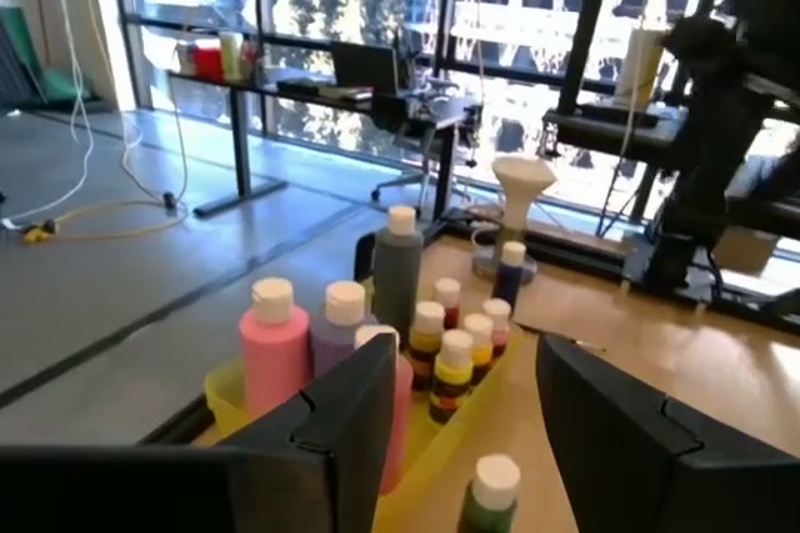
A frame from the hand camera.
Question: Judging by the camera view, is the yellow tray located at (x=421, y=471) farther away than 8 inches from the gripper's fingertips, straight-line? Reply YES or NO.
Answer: YES.

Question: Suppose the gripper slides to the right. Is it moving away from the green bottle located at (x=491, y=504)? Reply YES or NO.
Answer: NO.

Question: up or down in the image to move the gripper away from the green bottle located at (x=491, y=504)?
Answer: Up.

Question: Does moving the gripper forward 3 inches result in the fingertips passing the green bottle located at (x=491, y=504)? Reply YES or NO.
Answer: NO.

